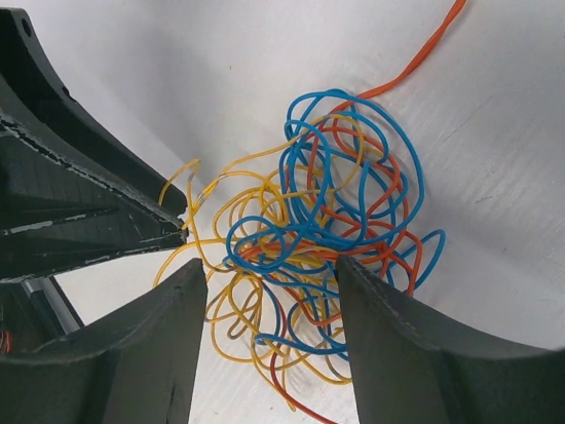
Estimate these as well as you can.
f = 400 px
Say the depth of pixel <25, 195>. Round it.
around 16 cm
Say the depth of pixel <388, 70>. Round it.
around 17 cm
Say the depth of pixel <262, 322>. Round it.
around 22 cm
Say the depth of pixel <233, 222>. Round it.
around 22 cm
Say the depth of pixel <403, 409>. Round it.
around 7 cm
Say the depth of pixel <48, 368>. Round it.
around 5 cm
